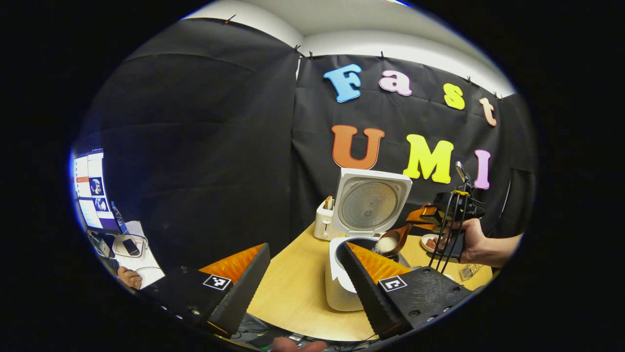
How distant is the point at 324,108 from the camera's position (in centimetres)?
88.2

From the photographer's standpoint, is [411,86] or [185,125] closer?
[185,125]

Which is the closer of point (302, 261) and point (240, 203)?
point (302, 261)

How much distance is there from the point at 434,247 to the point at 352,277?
29.41 inches

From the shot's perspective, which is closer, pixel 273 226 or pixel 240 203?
pixel 240 203

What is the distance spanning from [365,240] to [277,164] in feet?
2.159

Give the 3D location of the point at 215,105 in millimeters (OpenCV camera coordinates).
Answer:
(-428, -360, 518)

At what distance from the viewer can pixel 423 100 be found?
2.167ft

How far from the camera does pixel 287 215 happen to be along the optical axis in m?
1.016

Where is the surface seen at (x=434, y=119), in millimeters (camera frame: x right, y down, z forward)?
(740, -402, 654)

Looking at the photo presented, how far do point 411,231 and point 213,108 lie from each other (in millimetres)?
1306

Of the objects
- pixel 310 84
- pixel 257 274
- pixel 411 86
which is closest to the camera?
pixel 257 274

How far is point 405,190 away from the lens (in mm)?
401

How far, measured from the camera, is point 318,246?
60.2cm

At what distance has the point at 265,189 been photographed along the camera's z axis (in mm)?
843

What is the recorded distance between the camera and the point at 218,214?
63.6 cm

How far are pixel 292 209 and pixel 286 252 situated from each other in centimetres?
50.0

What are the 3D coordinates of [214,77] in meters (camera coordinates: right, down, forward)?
(-0.441, -0.514, 0.447)

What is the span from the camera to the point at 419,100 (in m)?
0.670

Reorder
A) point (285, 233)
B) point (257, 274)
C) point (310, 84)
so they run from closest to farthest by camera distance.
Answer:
point (257, 274), point (310, 84), point (285, 233)

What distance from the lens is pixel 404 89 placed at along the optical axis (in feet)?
2.267

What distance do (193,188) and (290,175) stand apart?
592 mm

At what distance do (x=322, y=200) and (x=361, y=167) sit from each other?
32.2cm
